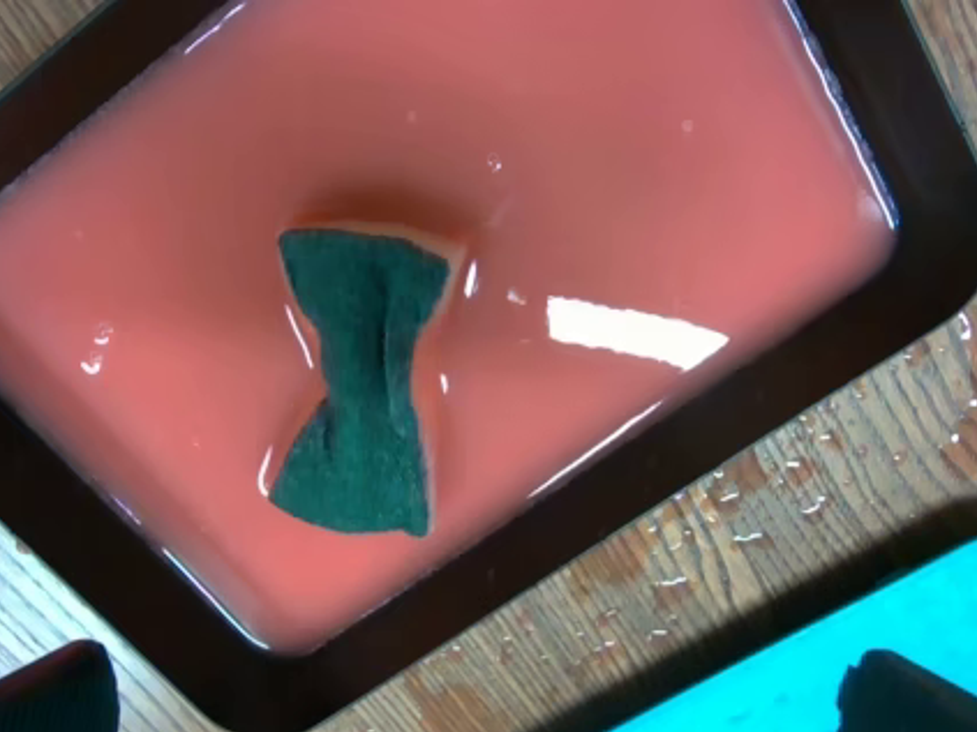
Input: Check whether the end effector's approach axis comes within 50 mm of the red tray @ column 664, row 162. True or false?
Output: False
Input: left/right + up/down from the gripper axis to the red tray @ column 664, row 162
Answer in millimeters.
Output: 54 mm right, 43 mm up
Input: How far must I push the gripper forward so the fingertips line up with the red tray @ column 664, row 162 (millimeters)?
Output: Roughly 159 mm
